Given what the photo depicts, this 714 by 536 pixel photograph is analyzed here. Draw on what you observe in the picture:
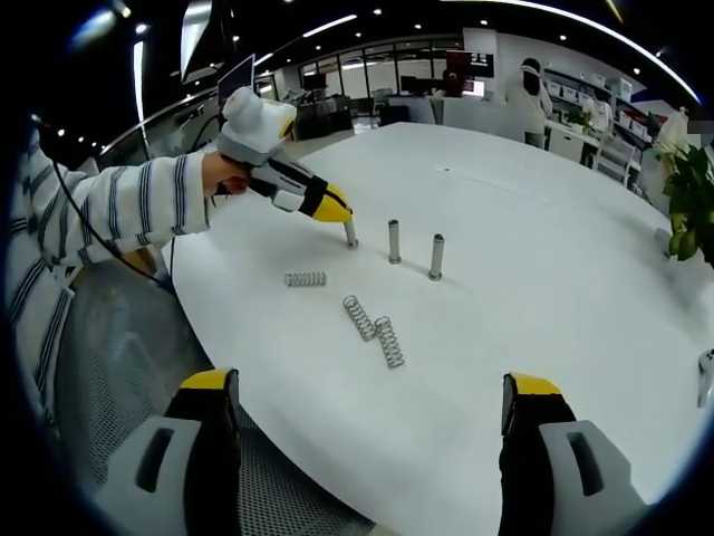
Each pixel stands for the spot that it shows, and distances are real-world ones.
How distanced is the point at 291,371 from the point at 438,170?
20.58 inches

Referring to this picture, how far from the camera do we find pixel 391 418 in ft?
0.559

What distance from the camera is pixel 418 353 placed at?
0.211 meters

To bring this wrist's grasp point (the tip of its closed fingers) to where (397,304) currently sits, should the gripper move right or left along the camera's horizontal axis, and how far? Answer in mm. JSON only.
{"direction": "right", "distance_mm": 31}

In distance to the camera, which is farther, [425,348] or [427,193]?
[427,193]

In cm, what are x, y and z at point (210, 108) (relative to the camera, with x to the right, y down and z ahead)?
(-363.5, -382.8, 362.1)

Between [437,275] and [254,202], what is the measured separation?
45.6 centimetres

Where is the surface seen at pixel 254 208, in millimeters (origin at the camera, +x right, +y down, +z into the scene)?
(-253, -147, 485)

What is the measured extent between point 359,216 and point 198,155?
0.892 feet

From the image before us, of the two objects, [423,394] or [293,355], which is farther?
[293,355]

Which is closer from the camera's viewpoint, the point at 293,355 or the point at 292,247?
the point at 293,355

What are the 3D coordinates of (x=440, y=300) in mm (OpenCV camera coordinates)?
(82, 31, 251)

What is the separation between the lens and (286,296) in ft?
0.925

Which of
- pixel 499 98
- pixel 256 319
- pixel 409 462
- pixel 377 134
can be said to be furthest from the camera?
pixel 499 98

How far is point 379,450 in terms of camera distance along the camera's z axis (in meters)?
0.151

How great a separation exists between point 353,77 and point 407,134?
4995mm

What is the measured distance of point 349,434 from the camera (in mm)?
163

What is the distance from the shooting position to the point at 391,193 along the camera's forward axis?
17.38 inches

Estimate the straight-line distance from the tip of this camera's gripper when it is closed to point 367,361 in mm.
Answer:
89

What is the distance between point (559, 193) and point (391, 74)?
5.367 metres

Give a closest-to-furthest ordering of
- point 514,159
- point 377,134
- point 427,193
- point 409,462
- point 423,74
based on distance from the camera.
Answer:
point 409,462, point 427,193, point 514,159, point 377,134, point 423,74

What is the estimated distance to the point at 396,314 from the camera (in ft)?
0.809

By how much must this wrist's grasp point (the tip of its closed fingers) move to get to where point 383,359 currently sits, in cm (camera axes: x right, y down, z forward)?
(1.2, 1.9, 8.6)

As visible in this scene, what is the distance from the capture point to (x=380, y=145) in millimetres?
722

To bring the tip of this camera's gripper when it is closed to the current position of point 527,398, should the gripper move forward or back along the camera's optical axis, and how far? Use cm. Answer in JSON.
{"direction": "back", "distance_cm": 5.8}

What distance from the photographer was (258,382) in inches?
7.95

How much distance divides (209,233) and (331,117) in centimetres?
467.8
